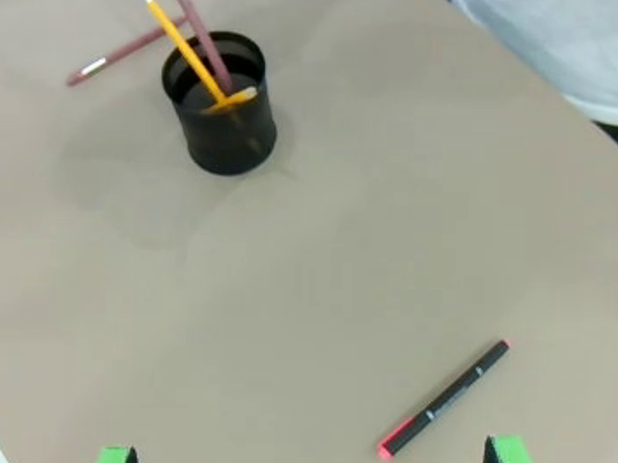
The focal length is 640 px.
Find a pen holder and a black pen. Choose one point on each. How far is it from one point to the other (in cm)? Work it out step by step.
Pen holder: at (234, 139), depth ≈ 50.9 cm
Black pen: at (464, 383), depth ≈ 47.4 cm
Gap across the image ≈ 26.3 cm
Depth gap = 50.9 - 47.4 = 3.5 cm
Total distance = √(gap across the image² + depth gap²) = √(26.3² + 3.5²) = 26.5 cm
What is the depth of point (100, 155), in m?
0.57
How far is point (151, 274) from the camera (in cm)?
52.8
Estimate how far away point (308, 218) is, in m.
0.54
